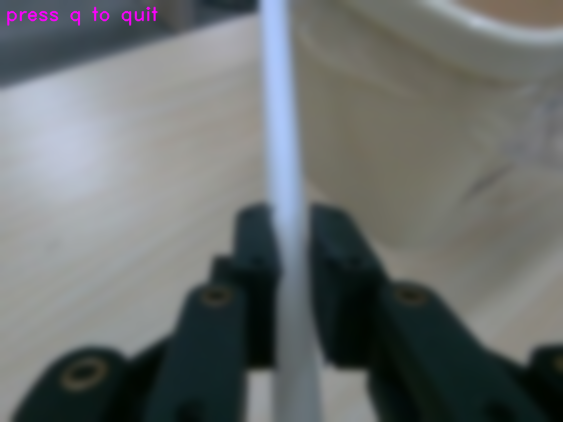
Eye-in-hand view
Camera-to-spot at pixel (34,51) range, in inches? About 58.9 inches
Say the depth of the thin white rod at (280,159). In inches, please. About 4.6 inches
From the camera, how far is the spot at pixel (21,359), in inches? About 7.7 inches
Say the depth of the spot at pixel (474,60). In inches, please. About 5.8 inches
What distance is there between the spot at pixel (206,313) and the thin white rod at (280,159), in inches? About 2.5 inches
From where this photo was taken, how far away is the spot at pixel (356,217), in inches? About 10.4 inches
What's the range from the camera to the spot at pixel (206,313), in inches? About 2.6 inches
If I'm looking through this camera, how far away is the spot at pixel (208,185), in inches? About 11.1 inches
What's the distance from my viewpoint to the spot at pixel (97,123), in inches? About 12.4 inches
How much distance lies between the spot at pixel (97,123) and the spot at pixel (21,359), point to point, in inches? About 7.7 inches
